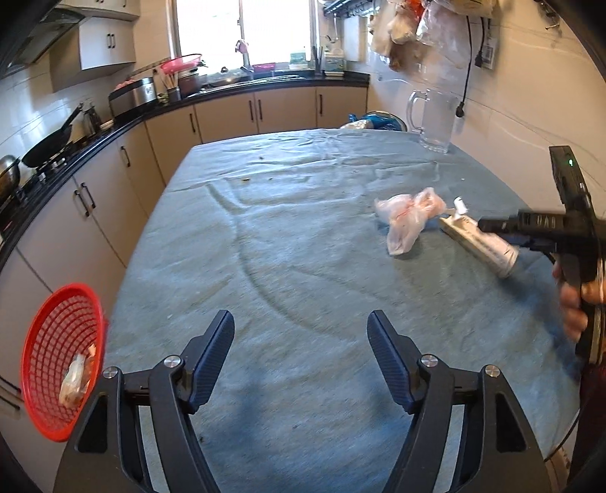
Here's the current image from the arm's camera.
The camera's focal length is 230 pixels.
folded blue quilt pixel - Folded blue quilt not visible.
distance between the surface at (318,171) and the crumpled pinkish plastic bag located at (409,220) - 192 millimeters.
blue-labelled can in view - No.
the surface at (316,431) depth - 116 millimeters.
